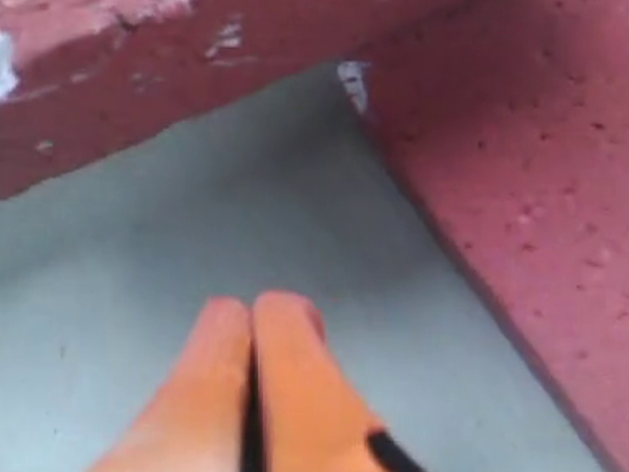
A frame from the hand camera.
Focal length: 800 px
What's the range from the camera to pixel (218, 410)?
A. 2.6 cm
B. 4.8 cm
C. 8.6 cm
D. 15.4 cm
Answer: C
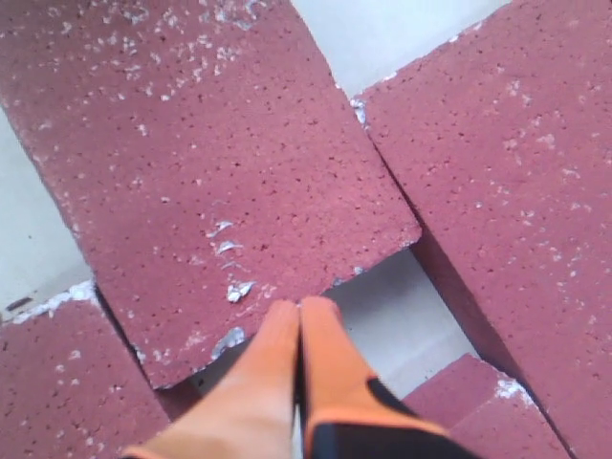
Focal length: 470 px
What's the range from the camera to pixel (469, 412)?
A. 18.6 cm
B. 30.1 cm
Answer: A
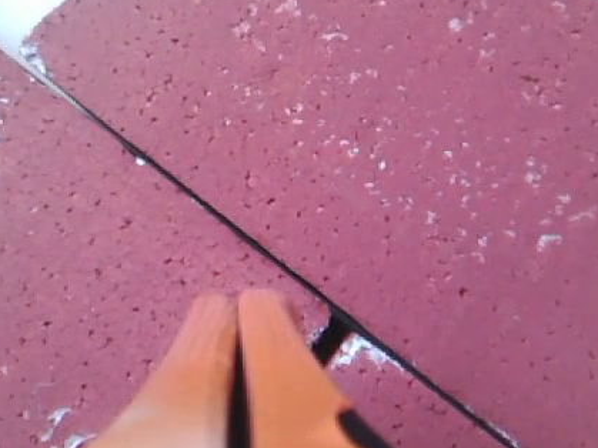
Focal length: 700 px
What's the range from the camera to pixel (333, 281)?
A. 20.1 cm
B. 88.4 cm
C. 42.2 cm
Answer: A
